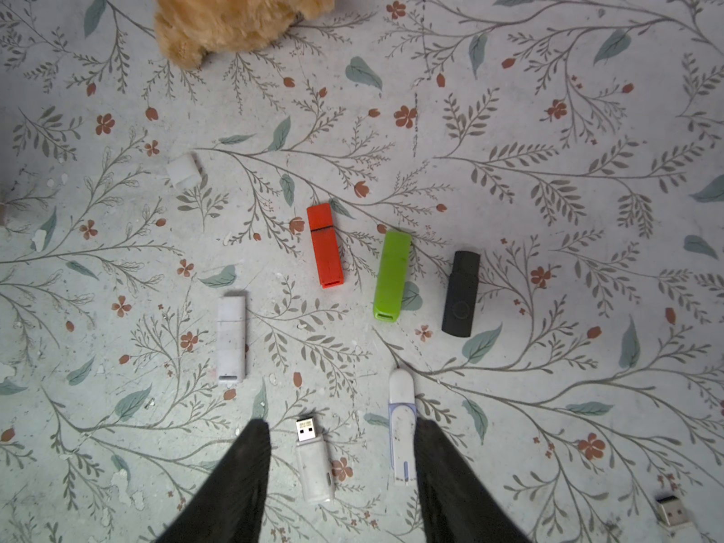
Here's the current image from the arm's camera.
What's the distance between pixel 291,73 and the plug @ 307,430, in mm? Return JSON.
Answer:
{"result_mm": 246}
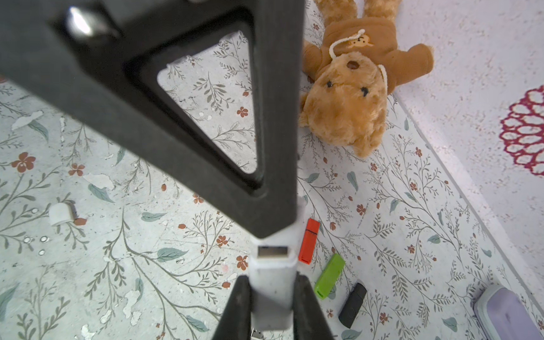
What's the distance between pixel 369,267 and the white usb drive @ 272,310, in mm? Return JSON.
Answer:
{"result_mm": 285}
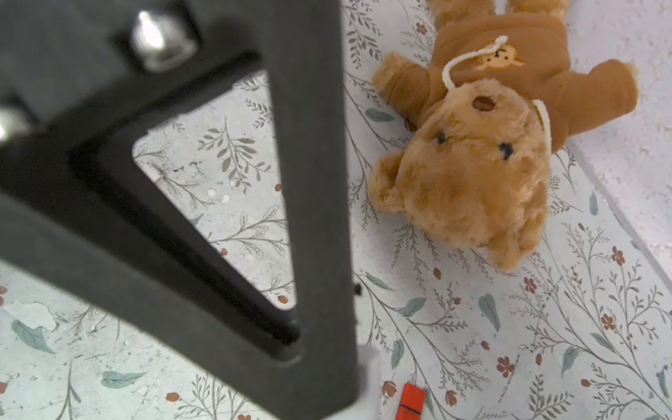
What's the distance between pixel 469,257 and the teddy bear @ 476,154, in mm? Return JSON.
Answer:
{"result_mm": 109}
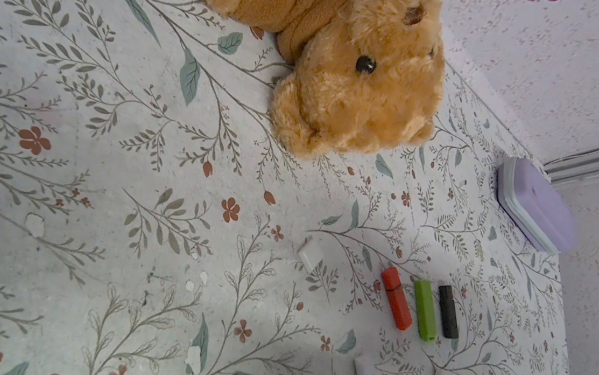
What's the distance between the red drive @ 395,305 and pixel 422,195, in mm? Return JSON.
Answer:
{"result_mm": 137}
